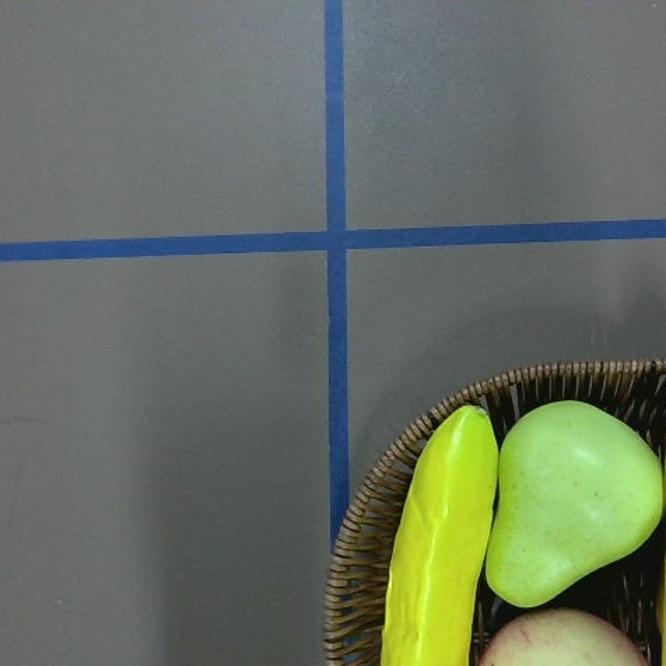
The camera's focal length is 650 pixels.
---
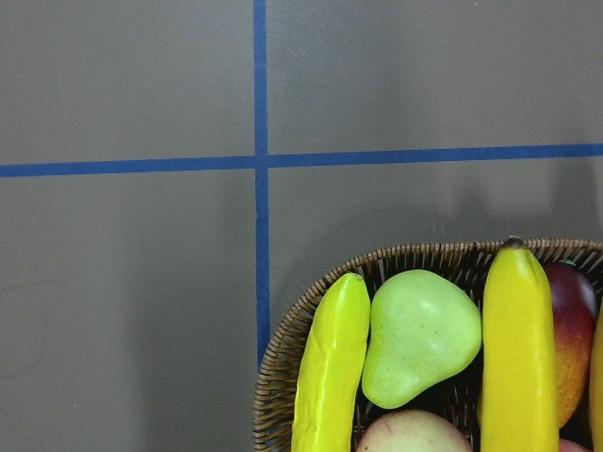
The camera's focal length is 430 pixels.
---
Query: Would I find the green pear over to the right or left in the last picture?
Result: Right.
